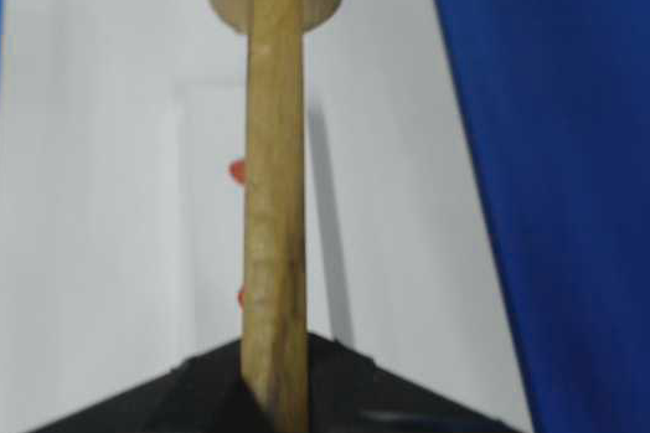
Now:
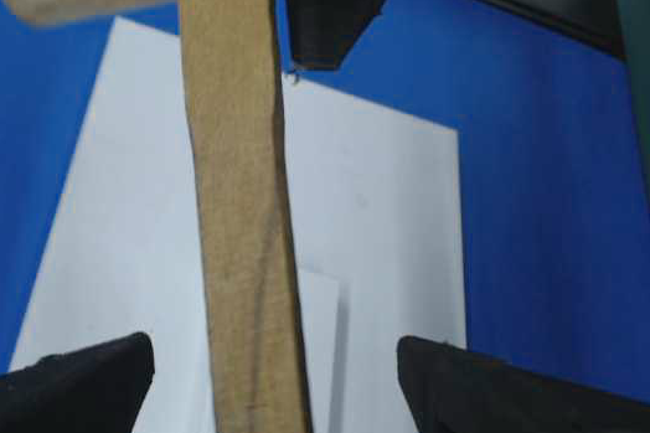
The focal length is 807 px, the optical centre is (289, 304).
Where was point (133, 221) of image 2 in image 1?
[65, 115]
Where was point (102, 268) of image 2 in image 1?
[43, 168]
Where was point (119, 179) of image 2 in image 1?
[43, 79]
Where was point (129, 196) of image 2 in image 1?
[56, 93]
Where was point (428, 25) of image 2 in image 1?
out of view
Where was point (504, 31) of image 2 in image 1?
out of view
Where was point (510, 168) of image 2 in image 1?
out of view
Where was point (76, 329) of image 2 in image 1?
[30, 231]
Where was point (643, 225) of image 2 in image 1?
out of view
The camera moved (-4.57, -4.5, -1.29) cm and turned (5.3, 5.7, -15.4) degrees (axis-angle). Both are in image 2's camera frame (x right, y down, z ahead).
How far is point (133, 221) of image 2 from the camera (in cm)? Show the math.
Same point in image 1: (65, 115)
Lens distortion: small
With the camera's turn undone = (65, 115) rotated by (-5.3, -5.7, 15.4) degrees = (32, 124)
Disparity in x = 32 - 133 = -101 px
Pixels from centre = 32 - 289 = -257 px
Depth = (focal length * move right - pixels from centre * move ahead) / disparity = (807 * (-4.57) - (-257) * (-1.29)) / (-101) = (-3687.99 - 331.53) / (-101) = -4019.52 / (-101) = 39.8 cm
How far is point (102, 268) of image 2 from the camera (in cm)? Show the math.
Same point in image 1: (43, 168)
Lens distortion: small
With the camera's turn undone = (43, 168) rotated by (-5.3, -5.7, 15.4) degrees = (-6, 168)
Disparity in x = -6 - 102 = -108 px
Pixels from centre = -6 - 289 = -295 px
Depth = (focal length * move right - pixels from centre * move ahead) / disparity = (807 * (-4.57) - (-295) * (-1.29)) / (-108) = (-3687.99 - 380.55) / (-108) = -4068.54 / (-108) = 37.7 cm
